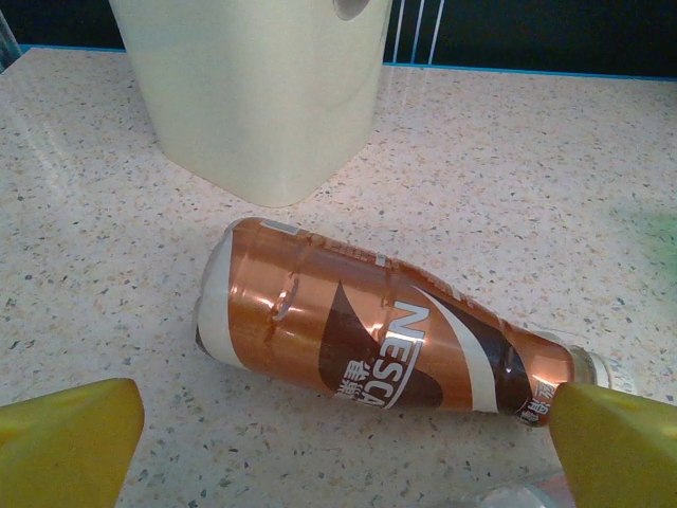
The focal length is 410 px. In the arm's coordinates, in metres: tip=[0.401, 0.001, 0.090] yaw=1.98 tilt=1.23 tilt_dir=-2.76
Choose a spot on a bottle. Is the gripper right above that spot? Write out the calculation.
Bottle: pixel (302, 307)
Spot straight below the gripper: (328, 493)
Gap right in the image ≈ -0.012 m
Gap up in the image ≈ 0.041 m
Image right, in the arm's axes = (cos(yaw), sin(yaw)) = (cos(1.98), sin(1.98)) = (-0.398, 0.917)
Image up, in the arm's axes = (-sin(yaw), cos(yaw)) = (-0.917, -0.398)
Move = gap right * image right + gap up * image up = -0.012 * (-0.398, 0.917) + 0.041 * (-0.917, -0.398) = (-0.033, -0.027) m
New position = tip + move = (0.401, 0.001) + (-0.033, -0.027) = (0.368, -0.026) m
Distance to move = sqrt((-0.033)^2 + (-0.027)^2) = 0.043 m
Lined up (within 0.02 m)? 0.043 >= 0.02, so no
